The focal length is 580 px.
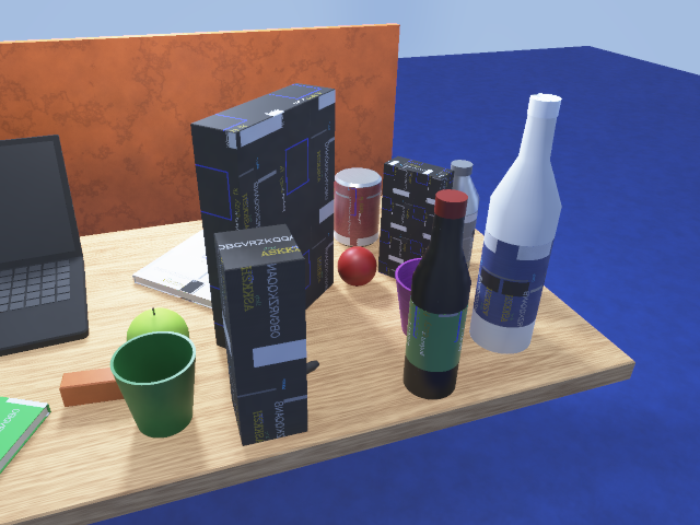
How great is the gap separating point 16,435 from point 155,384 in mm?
162

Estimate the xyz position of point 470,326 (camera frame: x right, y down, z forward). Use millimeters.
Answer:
(153, 81, 742)

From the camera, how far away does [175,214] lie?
3.928 feet

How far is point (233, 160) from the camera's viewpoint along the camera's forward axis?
565mm

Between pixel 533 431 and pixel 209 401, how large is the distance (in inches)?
42.88

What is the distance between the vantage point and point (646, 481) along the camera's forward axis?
1362 mm

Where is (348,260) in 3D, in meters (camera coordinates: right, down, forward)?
(-0.002, -0.002, 0.805)

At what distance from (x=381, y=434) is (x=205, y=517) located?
807mm

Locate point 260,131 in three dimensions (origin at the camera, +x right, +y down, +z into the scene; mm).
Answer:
(-90, -132, 585)

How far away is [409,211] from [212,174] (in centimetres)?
30.1

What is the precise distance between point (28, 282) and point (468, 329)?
60.7cm

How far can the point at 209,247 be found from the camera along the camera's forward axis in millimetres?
639

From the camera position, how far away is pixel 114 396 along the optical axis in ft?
2.04

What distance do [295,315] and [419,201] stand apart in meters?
0.32

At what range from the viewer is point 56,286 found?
2.612 ft

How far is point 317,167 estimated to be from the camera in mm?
709

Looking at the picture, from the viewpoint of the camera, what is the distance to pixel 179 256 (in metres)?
0.87

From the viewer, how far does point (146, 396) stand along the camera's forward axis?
1.776ft
